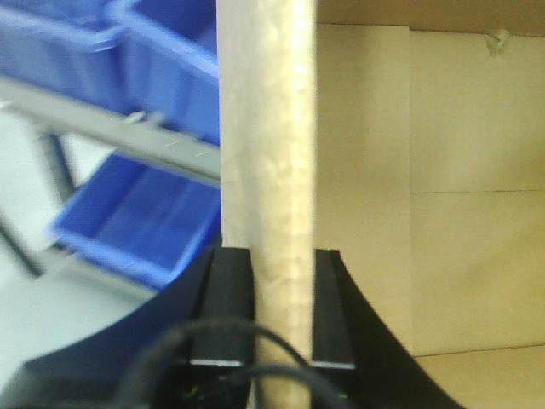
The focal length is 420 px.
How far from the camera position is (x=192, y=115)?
0.626 metres

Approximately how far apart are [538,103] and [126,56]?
48.9 centimetres

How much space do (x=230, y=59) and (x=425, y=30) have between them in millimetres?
256

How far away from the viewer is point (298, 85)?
7.9 centimetres

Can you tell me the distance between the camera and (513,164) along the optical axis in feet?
1.151

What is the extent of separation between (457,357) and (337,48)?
0.865 ft

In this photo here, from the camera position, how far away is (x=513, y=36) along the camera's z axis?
1.129 feet

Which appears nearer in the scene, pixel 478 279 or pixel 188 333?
pixel 188 333

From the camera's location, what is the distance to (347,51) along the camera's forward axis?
298mm

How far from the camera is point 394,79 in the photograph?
1.000 ft

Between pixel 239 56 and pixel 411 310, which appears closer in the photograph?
pixel 239 56

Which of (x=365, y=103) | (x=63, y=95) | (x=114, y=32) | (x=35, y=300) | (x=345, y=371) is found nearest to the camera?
(x=345, y=371)

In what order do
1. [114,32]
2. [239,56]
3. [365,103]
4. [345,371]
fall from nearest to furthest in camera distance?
[345,371] → [239,56] → [365,103] → [114,32]

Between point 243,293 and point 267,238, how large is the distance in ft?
0.044

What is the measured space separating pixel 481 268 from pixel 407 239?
0.080 m

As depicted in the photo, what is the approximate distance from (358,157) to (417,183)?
73mm

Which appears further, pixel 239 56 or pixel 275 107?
pixel 239 56

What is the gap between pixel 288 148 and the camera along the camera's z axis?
8.0 cm

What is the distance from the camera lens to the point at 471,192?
1.137ft

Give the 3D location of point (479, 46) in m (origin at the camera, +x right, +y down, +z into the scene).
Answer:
(0.175, -0.111, 0.339)

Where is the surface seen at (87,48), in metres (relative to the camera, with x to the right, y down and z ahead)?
(-0.233, -0.181, 0.565)

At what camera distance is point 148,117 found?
0.691 metres

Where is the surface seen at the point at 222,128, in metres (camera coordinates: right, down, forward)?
(-0.016, -0.024, 0.175)
